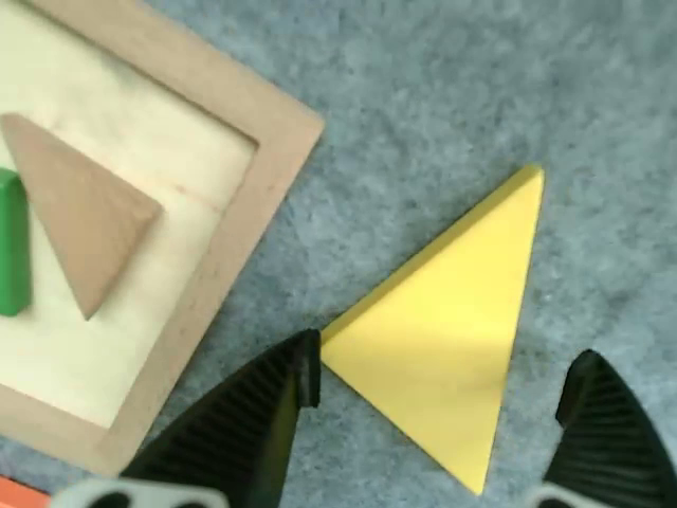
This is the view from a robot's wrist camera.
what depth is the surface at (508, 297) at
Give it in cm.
It's about 10.5 cm away.
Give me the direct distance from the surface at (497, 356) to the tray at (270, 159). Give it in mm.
That's roughly 68 mm.
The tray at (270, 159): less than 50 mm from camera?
No
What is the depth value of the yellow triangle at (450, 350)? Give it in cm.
Somewhere near 11.1 cm.
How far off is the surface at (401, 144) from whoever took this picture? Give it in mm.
Approximately 107 mm.
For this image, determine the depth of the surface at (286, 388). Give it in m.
That's 0.102 m.
